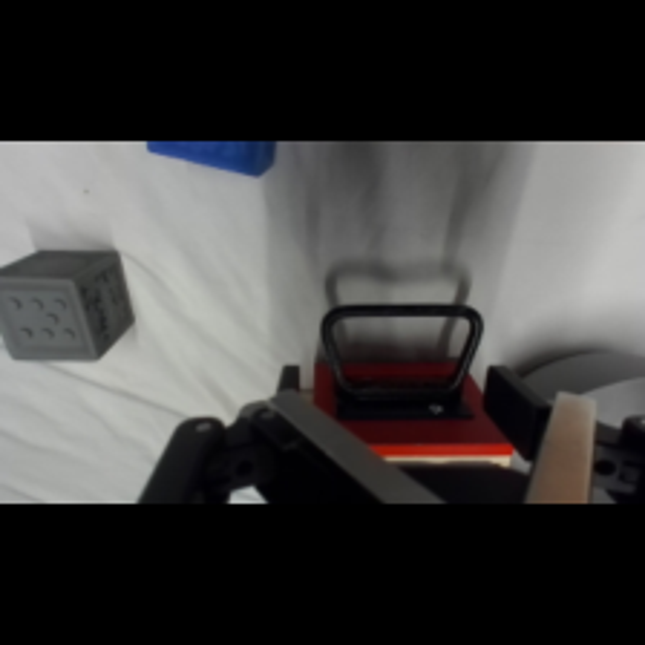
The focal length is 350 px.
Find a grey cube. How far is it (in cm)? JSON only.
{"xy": [64, 303], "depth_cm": 20.5}
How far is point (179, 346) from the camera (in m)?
0.27
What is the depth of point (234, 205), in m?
0.22
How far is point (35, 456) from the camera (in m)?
0.33
